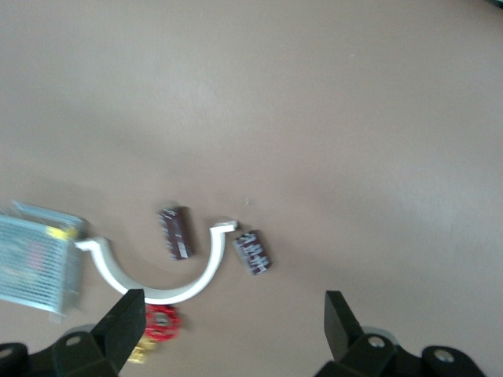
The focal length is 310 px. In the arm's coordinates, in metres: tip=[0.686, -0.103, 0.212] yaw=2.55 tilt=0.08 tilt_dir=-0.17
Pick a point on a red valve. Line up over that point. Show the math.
Red valve: pixel (160, 326)
Where the gripper would land: (257, 221)
Gap right in the picture ≈ -0.119 m
Gap up in the picture ≈ -0.124 m
Picture right, in the arm's axes = (cos(yaw), sin(yaw)) = (cos(2.55), sin(2.55)) = (-0.830, 0.558)
Picture up, in the arm's axes = (-sin(yaw), cos(yaw)) = (-0.558, -0.830)
Move = gap right × picture right + gap up × picture up = -0.119 × (-0.830, 0.558) + (-0.124) × (-0.558, -0.830) = (0.168, 0.037) m
New position = tip + move = (0.686, -0.103) + (0.168, 0.037) = (0.854, -0.066) m
Length of the move = √(0.168² + 0.037²) = 0.172 m
Already lined up (within 0.02 m)? 0.172 ≥ 0.02, so no
